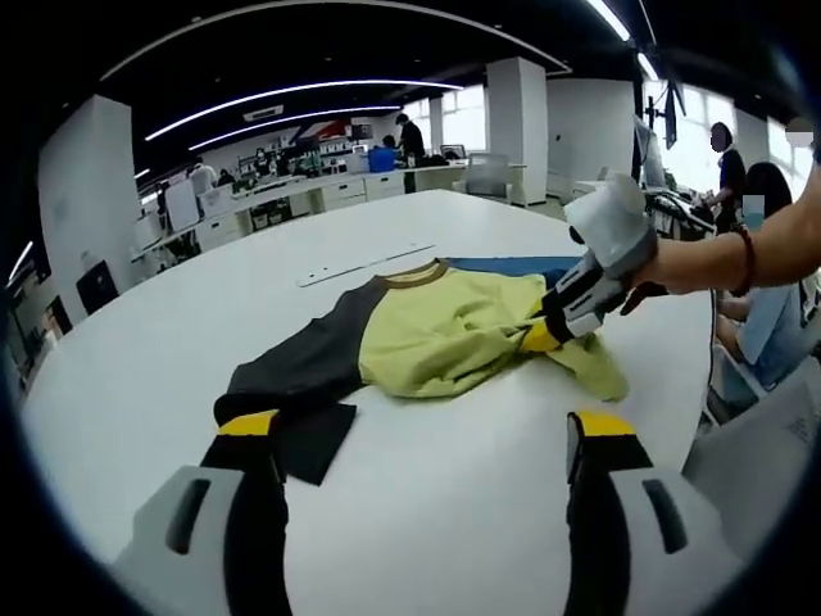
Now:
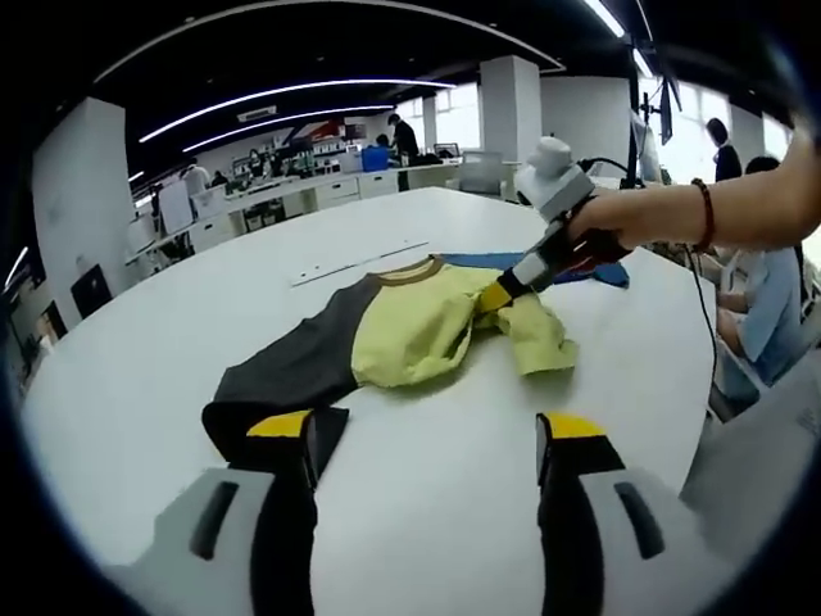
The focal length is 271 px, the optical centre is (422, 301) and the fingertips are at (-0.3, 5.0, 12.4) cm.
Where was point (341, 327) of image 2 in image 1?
[350, 328]
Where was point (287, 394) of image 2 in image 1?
[299, 391]
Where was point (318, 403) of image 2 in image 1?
[327, 399]
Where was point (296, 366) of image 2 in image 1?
[307, 364]
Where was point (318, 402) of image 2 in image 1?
[327, 398]
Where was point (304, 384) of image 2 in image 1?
[314, 381]
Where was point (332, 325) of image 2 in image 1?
[341, 325]
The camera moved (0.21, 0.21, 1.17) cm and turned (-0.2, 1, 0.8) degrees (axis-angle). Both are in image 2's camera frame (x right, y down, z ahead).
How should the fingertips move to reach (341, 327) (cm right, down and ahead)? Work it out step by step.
Match in image 1: (350, 328)
Lens distortion: small
With the camera's turn undone = (350, 328) rotated by (0.2, -1, -0.8) degrees = (345, 328)
Shift in x = 345 − 341 = 4 px, too small to triangulate
Depth ≈ 32.4 cm
Right of the camera ≈ -9.9 cm
Down from the camera ≈ 3.3 cm
From the fingertips = (right, down, depth) − fingertips = (-9.9, 3.3, 32.4) − (-0.3, 5.0, 12.4) = (-9.6, -1.7, 20.0) cm
Between the fingers? no
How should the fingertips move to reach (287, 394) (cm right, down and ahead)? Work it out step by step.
Match in image 1: (299, 391)
Lens distortion: too large to triangulate
Depth ≈ 23.3 cm
Right of the camera ≈ -13.3 cm
Down from the camera ≈ 9.2 cm
From the fingertips = (right, down, depth) − fingertips = (-13.3, 9.2, 23.3) − (-0.3, 5.0, 12.4) = (-13.0, 4.2, 10.9) cm
Between the fingers? no
